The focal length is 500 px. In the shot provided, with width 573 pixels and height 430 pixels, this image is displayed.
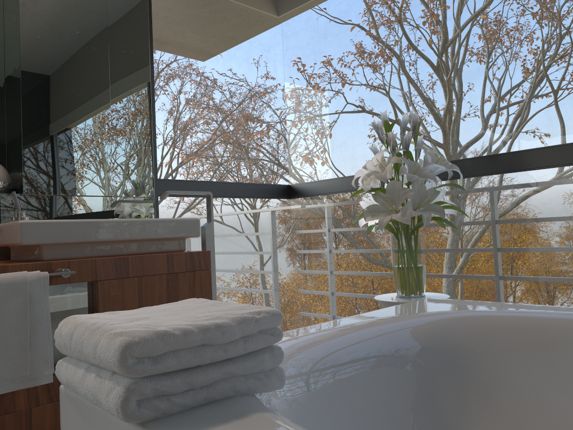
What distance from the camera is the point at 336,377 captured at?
117cm

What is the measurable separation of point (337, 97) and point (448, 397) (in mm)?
4599

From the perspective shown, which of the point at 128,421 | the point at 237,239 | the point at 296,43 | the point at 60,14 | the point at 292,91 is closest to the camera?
the point at 128,421

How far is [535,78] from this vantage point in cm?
1279

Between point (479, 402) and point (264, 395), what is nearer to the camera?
point (264, 395)

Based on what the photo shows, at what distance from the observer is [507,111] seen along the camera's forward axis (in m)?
16.9

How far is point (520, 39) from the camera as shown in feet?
57.6

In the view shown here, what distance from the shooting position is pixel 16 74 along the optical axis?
2160 mm

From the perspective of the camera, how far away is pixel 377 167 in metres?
2.04

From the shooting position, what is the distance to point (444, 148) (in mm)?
13709

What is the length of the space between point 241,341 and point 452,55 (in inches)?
599

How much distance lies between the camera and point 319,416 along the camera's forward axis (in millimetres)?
1071

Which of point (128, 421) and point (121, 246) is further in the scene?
point (121, 246)

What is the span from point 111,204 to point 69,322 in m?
1.57

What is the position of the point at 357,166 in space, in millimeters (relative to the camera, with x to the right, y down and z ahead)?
(760, -469, 5288)

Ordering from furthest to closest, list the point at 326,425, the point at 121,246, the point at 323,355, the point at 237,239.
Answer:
the point at 237,239 → the point at 121,246 → the point at 323,355 → the point at 326,425

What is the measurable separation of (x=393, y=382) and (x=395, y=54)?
12824mm

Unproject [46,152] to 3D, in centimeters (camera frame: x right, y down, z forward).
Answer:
(-105, -25, 217)

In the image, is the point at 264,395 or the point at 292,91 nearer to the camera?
the point at 264,395

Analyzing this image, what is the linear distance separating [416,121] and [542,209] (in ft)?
7.52

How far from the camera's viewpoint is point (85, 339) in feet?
2.59

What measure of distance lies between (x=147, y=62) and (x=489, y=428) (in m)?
2.21

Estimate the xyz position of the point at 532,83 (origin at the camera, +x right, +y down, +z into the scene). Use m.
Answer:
(6.72, -3.44, 13.52)
